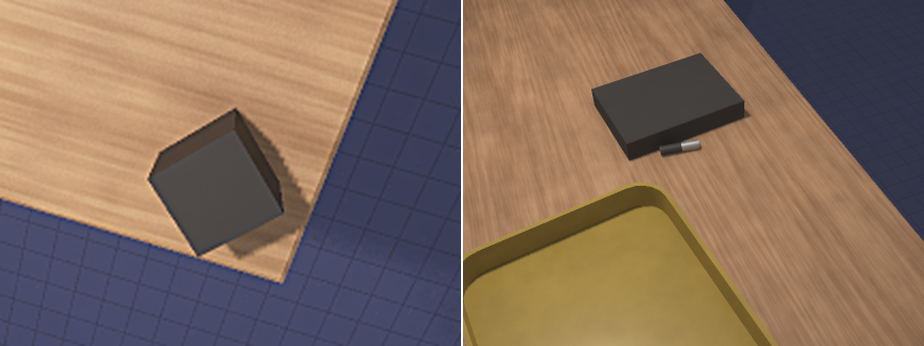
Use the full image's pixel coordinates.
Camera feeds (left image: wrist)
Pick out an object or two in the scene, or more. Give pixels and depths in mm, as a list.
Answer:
- block (216, 184): 197 mm

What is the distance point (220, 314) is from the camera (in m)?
1.102

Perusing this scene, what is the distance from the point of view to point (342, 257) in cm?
106.3

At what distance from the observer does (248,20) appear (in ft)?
0.697

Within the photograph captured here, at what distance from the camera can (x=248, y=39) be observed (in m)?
0.214

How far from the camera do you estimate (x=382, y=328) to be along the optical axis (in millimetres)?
1100

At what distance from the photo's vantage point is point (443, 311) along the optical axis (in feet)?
3.568

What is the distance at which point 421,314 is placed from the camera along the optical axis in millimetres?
1091

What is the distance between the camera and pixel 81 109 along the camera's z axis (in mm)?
222
